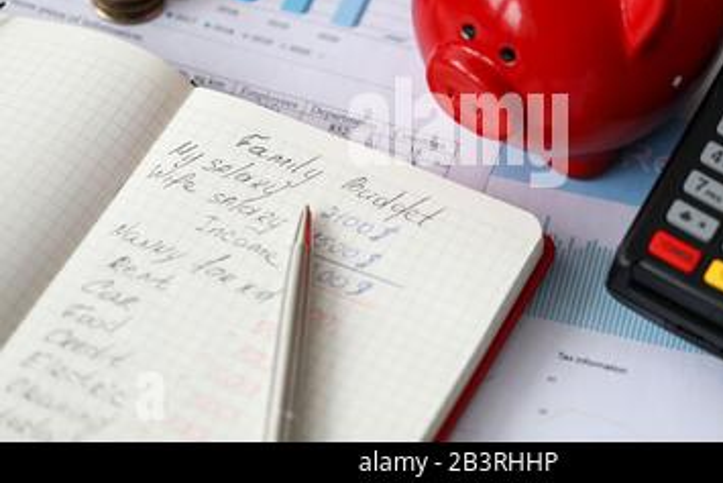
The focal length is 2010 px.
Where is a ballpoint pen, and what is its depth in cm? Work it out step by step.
Location: (292, 341)
Endpoints: (280, 441), (306, 208)
Size in the image = sqrt((306 - 280)^2 + (441 - 208)^2) = 234 px
Actual size: about 6.3 cm
Distance = focal length * actual size / size in the image = 2010 * 6.3 / 234 = 54.1 cm
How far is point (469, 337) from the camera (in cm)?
55.7
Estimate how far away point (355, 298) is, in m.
0.564
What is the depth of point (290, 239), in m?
0.574
